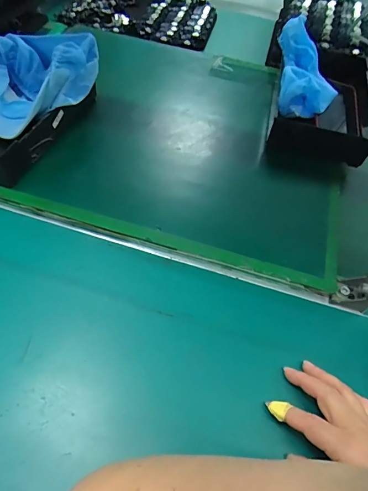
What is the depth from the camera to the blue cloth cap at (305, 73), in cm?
62.5
